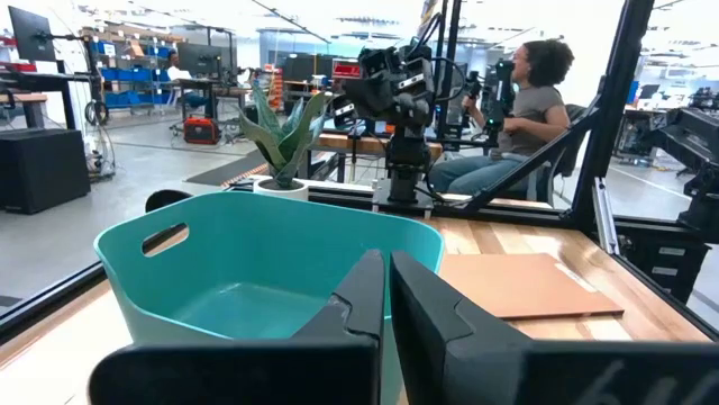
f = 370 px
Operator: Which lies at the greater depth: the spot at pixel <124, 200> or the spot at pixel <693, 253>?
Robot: The spot at pixel <124, 200>
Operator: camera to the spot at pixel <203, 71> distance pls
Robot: 4.99 metres
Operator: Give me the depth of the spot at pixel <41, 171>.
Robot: 2.70 metres
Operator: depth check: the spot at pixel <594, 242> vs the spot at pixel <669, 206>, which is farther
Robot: The spot at pixel <669, 206>
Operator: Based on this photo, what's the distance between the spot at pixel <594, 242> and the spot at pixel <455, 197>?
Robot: 0.28 metres
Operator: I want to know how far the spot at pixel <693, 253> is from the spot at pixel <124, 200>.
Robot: 3.59 metres
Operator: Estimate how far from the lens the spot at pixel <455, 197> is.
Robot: 0.80 metres
